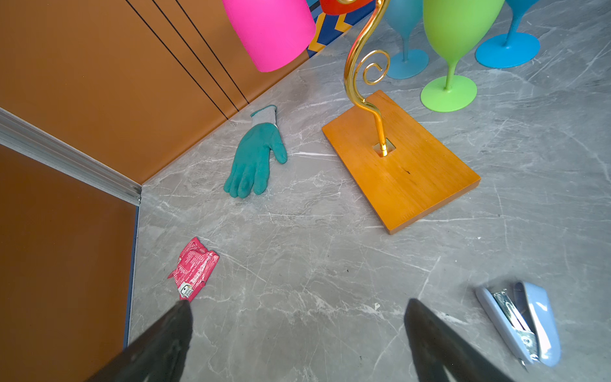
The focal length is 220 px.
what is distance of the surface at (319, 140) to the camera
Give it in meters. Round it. That's 0.41 meters.
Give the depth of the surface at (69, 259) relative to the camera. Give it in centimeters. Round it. Somewhere near 40 centimeters.
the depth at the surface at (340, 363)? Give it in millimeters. It's roughly 251 millimeters from the lens.
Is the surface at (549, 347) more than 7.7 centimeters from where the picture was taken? Yes.
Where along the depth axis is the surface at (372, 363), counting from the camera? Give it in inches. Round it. Close to 9 inches.
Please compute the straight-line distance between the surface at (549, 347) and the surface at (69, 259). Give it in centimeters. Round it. I'd say 68 centimeters.
